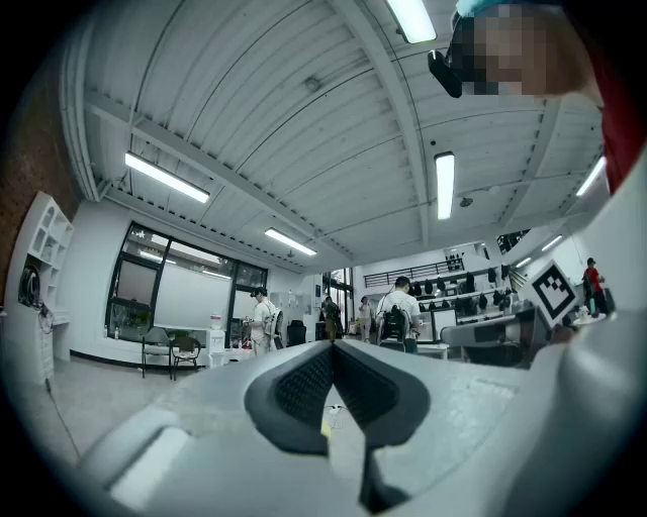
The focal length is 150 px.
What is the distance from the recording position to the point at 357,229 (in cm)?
294.5

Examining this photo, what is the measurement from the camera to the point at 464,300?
7.029 feet

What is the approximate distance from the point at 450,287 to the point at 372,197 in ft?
6.987

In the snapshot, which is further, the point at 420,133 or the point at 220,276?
the point at 220,276

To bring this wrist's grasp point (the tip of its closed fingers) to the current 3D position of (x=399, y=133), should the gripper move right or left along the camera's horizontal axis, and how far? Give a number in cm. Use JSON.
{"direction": "right", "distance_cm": 71.1}

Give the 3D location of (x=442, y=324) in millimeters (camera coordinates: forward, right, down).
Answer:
(1749, 1571, 844)

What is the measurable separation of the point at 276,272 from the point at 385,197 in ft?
11.370

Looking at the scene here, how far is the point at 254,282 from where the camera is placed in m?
3.890

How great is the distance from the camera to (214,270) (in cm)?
309.6

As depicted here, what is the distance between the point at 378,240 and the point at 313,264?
7.180 feet

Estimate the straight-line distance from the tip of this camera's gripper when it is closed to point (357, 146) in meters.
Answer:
1.836

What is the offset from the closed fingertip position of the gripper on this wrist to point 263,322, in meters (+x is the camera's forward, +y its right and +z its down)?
(2.014, -0.982, 0.837)

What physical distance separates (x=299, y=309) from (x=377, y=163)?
3825mm

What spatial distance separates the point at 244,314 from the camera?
347.2cm

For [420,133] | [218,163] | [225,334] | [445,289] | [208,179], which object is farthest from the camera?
[225,334]

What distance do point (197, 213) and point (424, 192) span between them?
368.9 centimetres

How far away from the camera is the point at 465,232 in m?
2.742

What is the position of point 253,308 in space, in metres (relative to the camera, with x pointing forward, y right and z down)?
(3.716, -1.968, 1.184)

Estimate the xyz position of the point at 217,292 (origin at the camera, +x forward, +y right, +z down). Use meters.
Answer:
(3.074, -2.549, 0.666)

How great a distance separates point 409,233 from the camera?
304.0 cm

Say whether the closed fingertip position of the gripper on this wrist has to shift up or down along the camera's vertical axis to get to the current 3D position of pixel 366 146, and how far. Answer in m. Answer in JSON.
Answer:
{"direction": "up", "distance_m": 1.297}

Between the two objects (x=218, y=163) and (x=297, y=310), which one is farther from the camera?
(x=297, y=310)

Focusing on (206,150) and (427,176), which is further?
(427,176)

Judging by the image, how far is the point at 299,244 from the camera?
8.971ft

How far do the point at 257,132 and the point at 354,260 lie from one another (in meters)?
3.457

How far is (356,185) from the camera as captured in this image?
190.4cm

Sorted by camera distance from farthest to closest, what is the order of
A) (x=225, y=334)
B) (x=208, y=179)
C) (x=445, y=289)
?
(x=225, y=334), (x=445, y=289), (x=208, y=179)
